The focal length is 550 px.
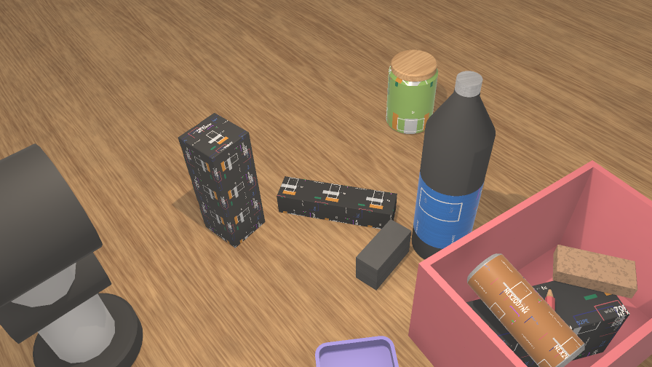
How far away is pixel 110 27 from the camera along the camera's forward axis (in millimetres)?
1361

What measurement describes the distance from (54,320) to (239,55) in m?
0.782

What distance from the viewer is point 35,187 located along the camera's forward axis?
0.420 metres

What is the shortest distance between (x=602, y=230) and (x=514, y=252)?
0.413ft

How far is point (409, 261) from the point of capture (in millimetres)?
840

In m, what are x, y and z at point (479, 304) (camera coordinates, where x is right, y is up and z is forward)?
(0.188, -0.147, 0.669)

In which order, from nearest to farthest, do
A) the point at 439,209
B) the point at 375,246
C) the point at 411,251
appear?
the point at 439,209 → the point at 375,246 → the point at 411,251

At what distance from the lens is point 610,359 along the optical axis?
544 mm

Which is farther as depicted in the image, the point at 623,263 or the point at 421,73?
the point at 421,73

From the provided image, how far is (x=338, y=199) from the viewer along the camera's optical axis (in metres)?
0.878

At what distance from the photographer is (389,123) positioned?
1048mm

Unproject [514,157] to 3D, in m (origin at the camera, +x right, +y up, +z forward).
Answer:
(0.342, 0.047, 0.989)

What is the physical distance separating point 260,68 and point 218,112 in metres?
0.167

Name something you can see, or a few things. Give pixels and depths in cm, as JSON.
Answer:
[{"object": "box", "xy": [336, 202], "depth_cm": 87.4}, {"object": "can", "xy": [525, 313], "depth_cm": 59.0}, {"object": "jar", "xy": [411, 91], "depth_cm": 96.4}]

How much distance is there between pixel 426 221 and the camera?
30.76 inches

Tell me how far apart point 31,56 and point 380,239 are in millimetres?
983

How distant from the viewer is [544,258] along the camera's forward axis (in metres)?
0.831

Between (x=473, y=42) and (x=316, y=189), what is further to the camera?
(x=473, y=42)
